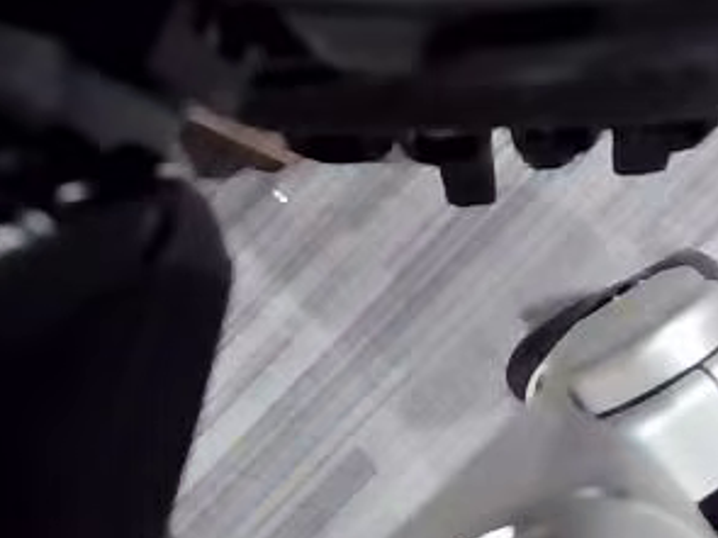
The camera sees the surface at <208, 213> at a depth of 7.1 cm.
The camera sees the surface at <543, 271> at a depth of 61.5 cm.
The camera sees the surface at <444, 300> at a depth of 64.5 cm.
The camera sees the surface at <315, 490> at a depth of 68.3 cm.
